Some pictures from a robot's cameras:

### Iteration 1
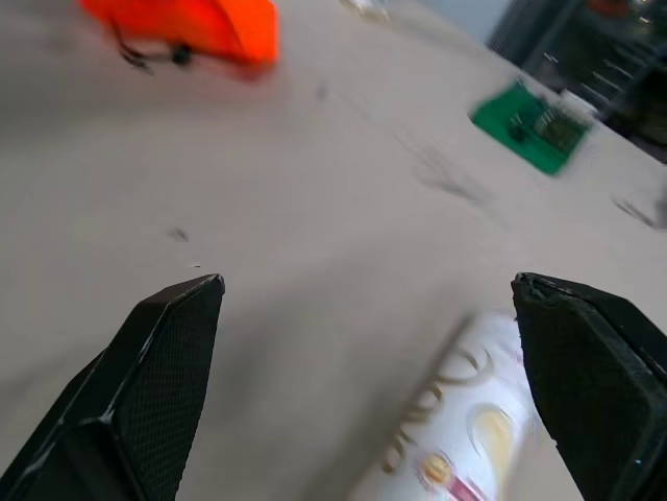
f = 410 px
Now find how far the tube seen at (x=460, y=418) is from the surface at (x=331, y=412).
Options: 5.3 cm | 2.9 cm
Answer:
5.3 cm
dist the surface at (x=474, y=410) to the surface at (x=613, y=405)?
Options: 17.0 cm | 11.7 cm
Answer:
11.7 cm

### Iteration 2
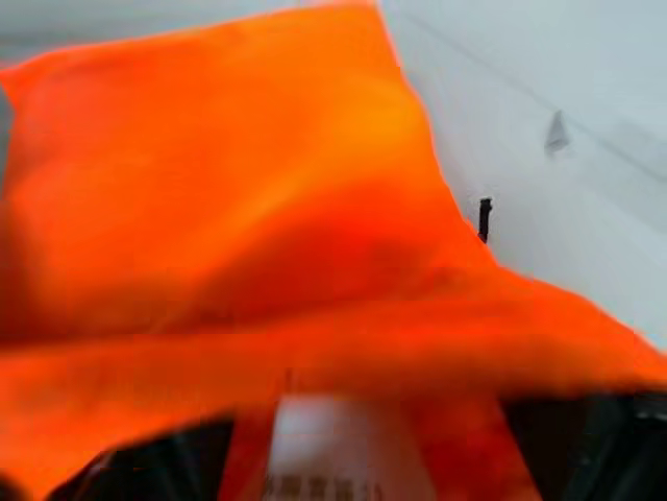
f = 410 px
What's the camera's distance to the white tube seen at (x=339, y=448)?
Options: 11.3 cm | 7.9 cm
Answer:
7.9 cm
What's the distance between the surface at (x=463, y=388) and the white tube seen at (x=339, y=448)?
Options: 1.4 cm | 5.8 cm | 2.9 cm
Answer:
2.9 cm
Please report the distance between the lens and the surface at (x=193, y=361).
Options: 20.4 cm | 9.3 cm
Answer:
9.3 cm
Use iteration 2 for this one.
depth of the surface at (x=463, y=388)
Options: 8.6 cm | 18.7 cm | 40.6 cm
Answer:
8.6 cm
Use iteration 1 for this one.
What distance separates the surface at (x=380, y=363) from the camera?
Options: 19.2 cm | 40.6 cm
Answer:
19.2 cm
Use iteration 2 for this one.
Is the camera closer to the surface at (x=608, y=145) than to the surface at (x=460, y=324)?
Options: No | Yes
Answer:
No
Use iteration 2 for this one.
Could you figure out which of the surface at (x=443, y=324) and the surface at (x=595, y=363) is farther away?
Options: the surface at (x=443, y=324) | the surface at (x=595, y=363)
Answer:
the surface at (x=443, y=324)
